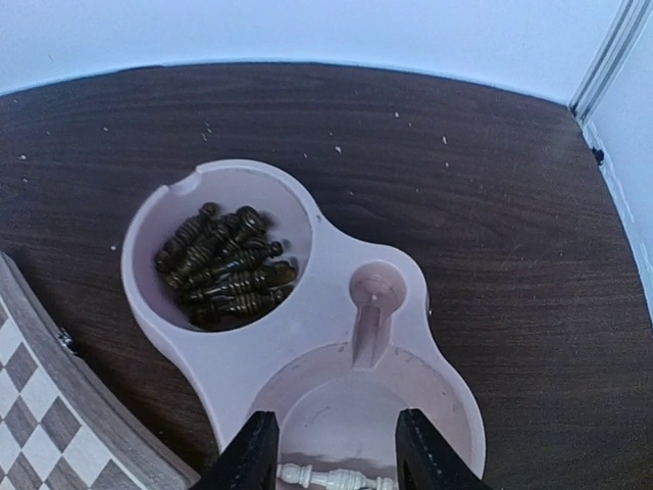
Operator: What's the camera's distance to the spot at (194, 17)?
Robot: 15 inches.
Operator: What distance is the spot at (47, 225) from the camera at?
Robot: 11 inches.
Operator: whats closer to the camera the spot at (343, 180) or the spot at (371, 13)
Robot: The spot at (343, 180).
Operator: Tell me which of the spot at (266, 393) and the spot at (211, 278) sits nearer to the lens.
Robot: The spot at (266, 393).
